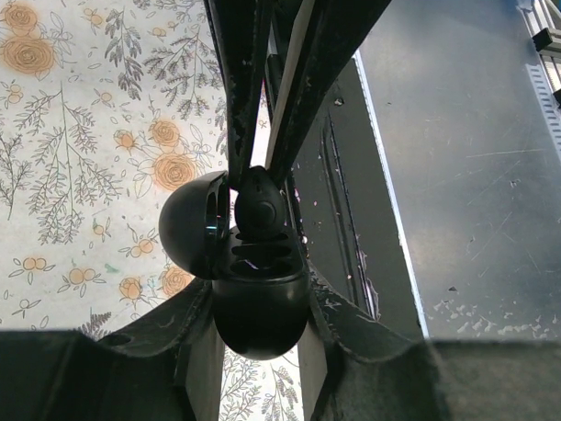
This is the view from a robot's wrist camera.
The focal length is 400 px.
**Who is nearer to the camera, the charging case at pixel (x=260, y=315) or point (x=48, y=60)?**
The charging case at pixel (x=260, y=315)

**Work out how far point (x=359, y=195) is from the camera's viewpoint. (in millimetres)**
449 millimetres

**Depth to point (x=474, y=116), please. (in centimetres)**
57.2 centimetres

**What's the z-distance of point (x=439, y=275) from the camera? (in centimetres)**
45.8 centimetres

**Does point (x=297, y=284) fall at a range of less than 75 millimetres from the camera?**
No

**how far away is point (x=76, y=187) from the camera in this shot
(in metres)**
0.339 metres

